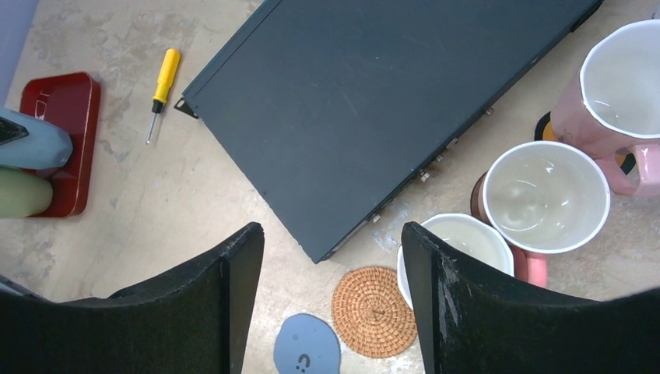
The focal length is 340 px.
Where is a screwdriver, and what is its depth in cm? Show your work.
Position in the image: (173, 56)
Edges: (147, 143), (174, 49)
Apparent span = √((174 - 147)² + (143 - 49)²) = 98 px
Physical span ≈ 14.5 cm
Distance from the camera = focal length · physical span / apparent span = 340 · 14.5 / 98 = 50.3 cm
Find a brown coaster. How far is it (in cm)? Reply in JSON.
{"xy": [372, 313], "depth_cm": 37.0}
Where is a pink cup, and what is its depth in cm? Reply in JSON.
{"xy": [610, 75], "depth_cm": 26.4}
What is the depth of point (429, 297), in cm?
10.8
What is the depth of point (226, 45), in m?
0.430
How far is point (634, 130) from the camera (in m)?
0.287
